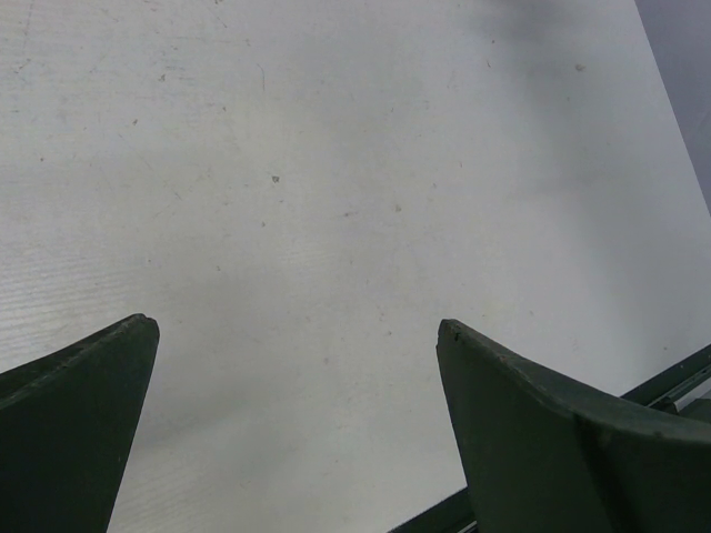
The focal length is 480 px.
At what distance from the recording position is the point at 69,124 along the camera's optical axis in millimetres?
233

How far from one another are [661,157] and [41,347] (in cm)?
64.2

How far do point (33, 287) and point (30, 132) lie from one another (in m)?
0.08

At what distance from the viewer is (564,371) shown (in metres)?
0.41

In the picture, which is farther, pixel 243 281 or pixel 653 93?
pixel 653 93

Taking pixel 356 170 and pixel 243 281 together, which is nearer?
pixel 243 281

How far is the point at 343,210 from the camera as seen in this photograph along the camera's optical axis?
0.32 meters

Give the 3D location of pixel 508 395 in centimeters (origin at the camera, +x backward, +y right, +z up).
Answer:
(-9.7, 3.0, -2.5)

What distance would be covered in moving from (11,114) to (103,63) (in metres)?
0.06

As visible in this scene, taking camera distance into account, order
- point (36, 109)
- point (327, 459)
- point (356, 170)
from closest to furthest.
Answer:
point (36, 109) < point (327, 459) < point (356, 170)

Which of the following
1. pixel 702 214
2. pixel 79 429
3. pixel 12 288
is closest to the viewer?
pixel 79 429

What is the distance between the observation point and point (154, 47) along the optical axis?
0.27 m

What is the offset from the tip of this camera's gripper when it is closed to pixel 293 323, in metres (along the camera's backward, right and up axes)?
(-0.132, -0.017, -0.015)

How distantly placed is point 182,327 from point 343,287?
0.341 feet

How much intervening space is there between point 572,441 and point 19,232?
23.7 centimetres

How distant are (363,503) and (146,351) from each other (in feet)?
0.64

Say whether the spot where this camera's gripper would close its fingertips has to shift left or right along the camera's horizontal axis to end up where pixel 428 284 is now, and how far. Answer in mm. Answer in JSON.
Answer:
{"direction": "right", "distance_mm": 69}

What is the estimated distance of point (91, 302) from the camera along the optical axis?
0.22m

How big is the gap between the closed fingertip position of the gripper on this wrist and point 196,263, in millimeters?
128

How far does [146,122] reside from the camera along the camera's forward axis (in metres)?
0.26

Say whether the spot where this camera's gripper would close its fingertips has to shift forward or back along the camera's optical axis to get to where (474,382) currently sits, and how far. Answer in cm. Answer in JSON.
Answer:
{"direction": "back", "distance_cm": 3.2}

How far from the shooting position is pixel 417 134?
37.1 centimetres

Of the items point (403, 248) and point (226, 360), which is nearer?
point (226, 360)

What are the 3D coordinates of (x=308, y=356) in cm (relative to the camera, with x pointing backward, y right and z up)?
(-28.0, -2.8, -5.3)

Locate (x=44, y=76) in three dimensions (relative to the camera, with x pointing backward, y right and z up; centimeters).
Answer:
(-23.1, -15.9, 9.8)

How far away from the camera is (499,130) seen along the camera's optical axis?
16.83 inches

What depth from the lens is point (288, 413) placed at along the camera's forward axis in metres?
0.27
